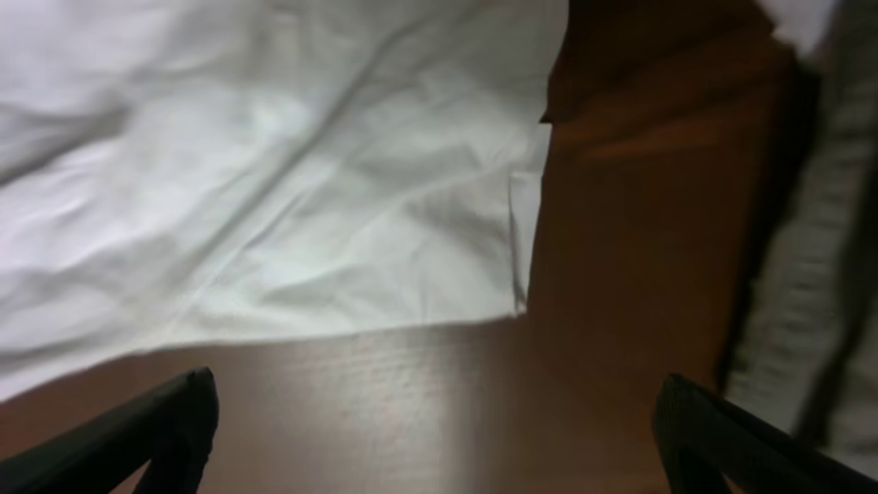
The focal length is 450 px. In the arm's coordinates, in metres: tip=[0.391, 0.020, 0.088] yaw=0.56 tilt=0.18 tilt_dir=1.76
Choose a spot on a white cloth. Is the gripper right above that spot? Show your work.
White cloth: at (264, 150)
Going straight down, the gripper lands at: (421, 269)
Offset right in the picture ~ -0.061 m
Offset up in the picture ~ 0.048 m
Picture right, in the arm's axes = (cos(yaw), sin(yaw)) = (cos(0.56), sin(0.56)) = (0.847, 0.531)
Picture up, in the arm's axes = (-sin(yaw), cos(yaw)) = (-0.531, 0.847)
Move = offset right * picture right + offset up * picture up = -0.061 * (0.847, 0.531) + 0.048 * (-0.531, 0.847) = (-0.077, 0.008) m
Goal = tip + move = (0.391, 0.020) + (-0.077, 0.008) = (0.314, 0.028) m
Length of the move = sqrt((-0.077)**2 + 0.008**2) = 0.077 m
Lined up (within 0.02 m)? 0.077 >= 0.02, so no
